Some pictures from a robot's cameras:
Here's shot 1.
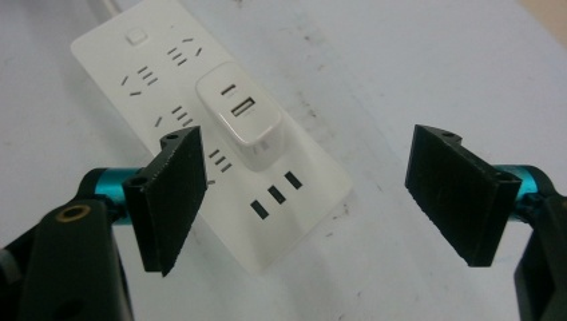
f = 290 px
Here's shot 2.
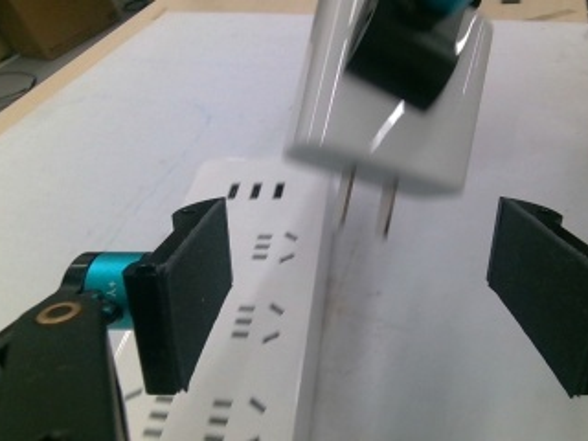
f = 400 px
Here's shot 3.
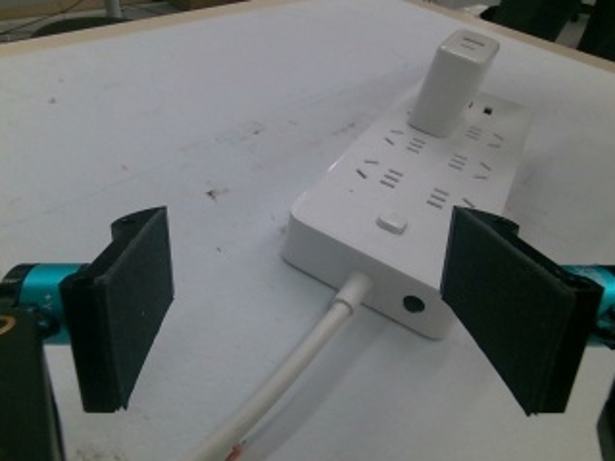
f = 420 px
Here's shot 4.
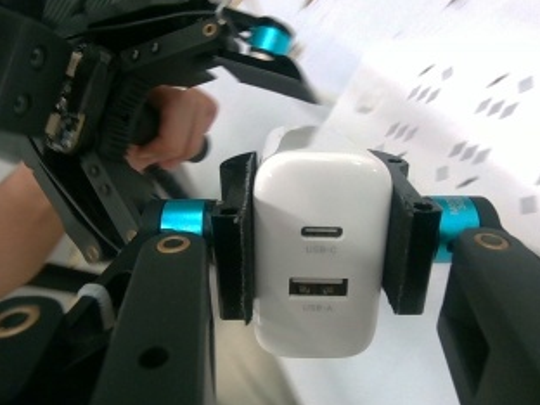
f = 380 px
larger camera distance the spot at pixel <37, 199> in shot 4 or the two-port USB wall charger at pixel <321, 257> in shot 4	The spot at pixel <37, 199> in shot 4.
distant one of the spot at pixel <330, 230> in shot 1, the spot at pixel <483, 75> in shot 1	The spot at pixel <483, 75> in shot 1.
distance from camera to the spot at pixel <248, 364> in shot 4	424 mm.
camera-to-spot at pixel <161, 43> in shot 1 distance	214 mm.
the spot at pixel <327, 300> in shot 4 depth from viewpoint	96 mm.
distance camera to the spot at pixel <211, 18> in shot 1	261 mm.
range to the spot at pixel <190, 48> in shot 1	213 mm.
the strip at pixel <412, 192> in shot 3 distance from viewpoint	216 mm.
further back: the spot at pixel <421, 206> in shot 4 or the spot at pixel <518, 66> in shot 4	The spot at pixel <518, 66> in shot 4.
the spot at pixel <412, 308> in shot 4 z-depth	90 mm.
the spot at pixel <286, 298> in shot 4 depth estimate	96 mm.
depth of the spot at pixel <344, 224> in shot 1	205 mm.
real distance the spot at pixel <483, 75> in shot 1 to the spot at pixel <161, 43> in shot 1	267 mm.
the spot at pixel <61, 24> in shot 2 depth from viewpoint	2279 mm.
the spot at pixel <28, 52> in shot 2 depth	2322 mm.
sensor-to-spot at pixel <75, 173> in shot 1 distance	210 mm.
